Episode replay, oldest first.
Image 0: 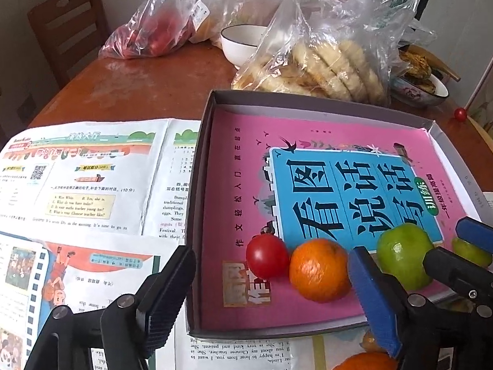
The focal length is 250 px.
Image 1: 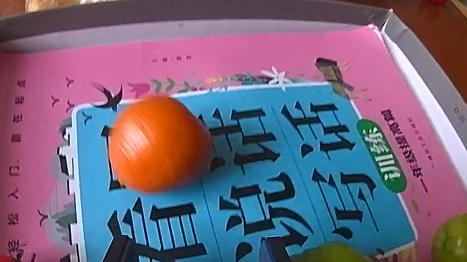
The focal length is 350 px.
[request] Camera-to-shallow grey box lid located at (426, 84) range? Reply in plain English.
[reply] It's roughly 21.8 centimetres from the lens.
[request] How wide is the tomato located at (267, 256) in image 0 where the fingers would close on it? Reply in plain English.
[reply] My estimate is 2.7 centimetres.
